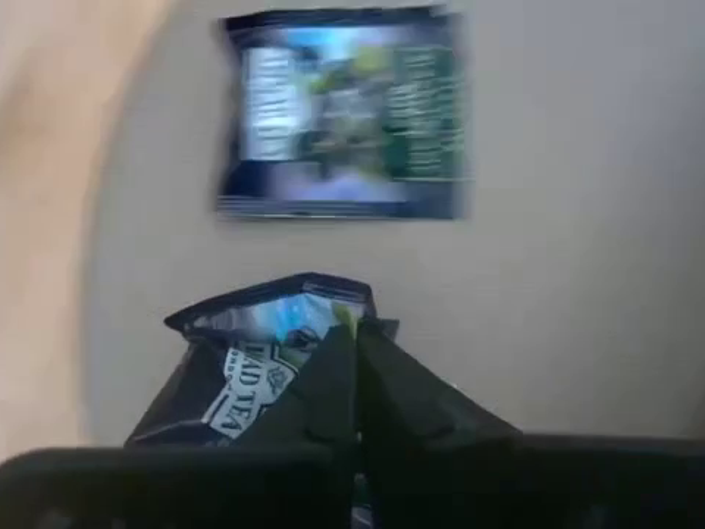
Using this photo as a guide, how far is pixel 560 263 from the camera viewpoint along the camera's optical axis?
0.153 m

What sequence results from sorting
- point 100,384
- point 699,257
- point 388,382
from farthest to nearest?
1. point 699,257
2. point 100,384
3. point 388,382

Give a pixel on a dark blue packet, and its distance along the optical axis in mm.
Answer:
(260, 373), 103 mm

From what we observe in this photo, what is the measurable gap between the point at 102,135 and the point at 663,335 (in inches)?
7.25

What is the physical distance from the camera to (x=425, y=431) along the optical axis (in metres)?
0.063

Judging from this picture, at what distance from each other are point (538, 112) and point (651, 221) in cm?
4.9

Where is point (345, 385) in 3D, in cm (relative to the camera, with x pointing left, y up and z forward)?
(0.1, -1.9, 7.5)

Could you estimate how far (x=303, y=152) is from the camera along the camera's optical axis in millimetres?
142

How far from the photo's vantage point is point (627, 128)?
6.29 inches

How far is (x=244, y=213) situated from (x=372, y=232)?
3.9 cm

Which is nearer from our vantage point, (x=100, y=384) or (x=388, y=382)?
(x=388, y=382)

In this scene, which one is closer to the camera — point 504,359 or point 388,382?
point 388,382

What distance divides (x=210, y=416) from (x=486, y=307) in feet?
0.293

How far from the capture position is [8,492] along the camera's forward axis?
3.3 cm

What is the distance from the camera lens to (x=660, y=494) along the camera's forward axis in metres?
0.039

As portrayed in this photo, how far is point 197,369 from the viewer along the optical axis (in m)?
0.104

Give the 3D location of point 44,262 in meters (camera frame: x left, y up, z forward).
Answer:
(0.095, 0.001, 0.138)

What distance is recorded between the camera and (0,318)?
13.5cm
